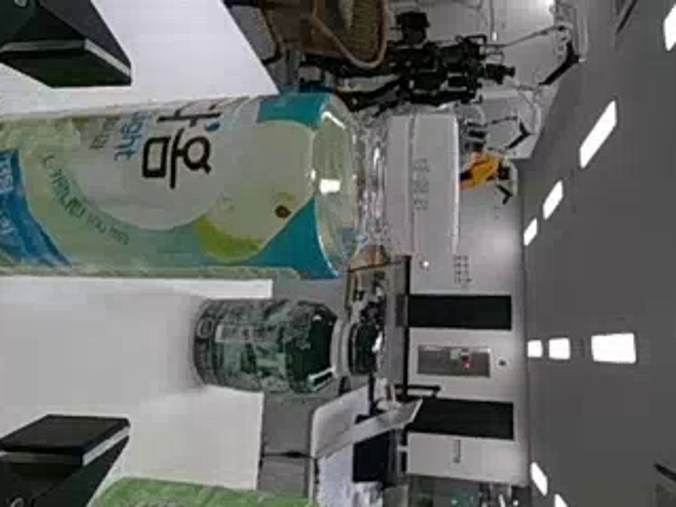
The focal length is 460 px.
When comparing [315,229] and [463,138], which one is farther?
[463,138]

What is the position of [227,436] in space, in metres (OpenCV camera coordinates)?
(-0.092, 0.152, 0.381)

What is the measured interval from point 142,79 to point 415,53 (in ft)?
8.940

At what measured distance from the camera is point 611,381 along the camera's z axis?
4510mm

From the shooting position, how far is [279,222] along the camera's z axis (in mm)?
119

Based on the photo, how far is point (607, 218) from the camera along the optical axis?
188.39 inches

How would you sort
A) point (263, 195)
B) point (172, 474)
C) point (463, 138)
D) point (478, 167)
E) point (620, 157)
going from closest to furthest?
1. point (263, 195)
2. point (172, 474)
3. point (463, 138)
4. point (620, 157)
5. point (478, 167)

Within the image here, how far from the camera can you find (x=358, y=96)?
2.925m

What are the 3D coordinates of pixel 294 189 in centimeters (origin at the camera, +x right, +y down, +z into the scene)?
(-1.1, -1.6, 11.5)

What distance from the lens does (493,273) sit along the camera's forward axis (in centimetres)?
814.6

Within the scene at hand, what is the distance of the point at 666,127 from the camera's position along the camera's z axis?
3.645 m

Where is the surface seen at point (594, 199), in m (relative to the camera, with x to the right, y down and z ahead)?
(2.963, -0.624, 5.158)

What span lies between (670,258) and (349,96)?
280.3 centimetres

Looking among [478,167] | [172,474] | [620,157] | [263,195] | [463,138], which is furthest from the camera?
[478,167]

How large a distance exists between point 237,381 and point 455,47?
108.39 inches

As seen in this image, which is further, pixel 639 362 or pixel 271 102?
pixel 639 362

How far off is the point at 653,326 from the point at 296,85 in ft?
11.289

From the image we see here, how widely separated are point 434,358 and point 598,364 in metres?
3.868

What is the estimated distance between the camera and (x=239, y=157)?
0.390 feet

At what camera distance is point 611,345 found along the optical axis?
450.8 centimetres

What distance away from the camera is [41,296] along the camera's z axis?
207 millimetres

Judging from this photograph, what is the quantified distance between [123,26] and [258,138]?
20.4 centimetres
